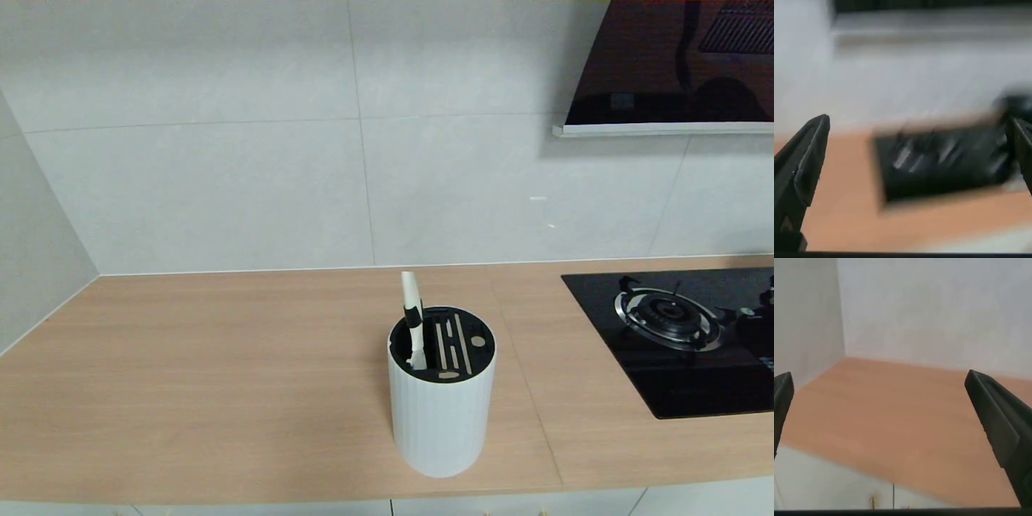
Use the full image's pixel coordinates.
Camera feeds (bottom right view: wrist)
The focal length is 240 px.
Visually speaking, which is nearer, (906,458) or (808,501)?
(906,458)

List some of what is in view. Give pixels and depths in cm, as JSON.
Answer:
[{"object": "countertop", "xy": [922, 423], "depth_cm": 61.5}]

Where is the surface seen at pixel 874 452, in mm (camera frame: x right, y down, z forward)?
(-65, 147, 514)

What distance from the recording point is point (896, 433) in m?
0.576

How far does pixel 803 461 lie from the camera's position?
51.5 centimetres

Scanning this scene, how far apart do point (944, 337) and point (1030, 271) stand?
0.303 metres

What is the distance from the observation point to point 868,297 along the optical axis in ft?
2.959

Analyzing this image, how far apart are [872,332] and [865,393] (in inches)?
13.15

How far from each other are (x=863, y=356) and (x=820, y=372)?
0.228 meters

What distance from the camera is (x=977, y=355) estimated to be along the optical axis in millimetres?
891

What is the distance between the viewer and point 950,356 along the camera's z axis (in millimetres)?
919

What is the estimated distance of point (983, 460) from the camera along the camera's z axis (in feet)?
1.679

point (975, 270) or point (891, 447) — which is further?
point (975, 270)

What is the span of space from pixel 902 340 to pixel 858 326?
0.199 m

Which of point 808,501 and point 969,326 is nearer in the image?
point 808,501

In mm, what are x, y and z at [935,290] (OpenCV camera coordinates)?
(107, -331, 826)

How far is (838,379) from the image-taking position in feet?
2.682

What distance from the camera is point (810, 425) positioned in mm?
584
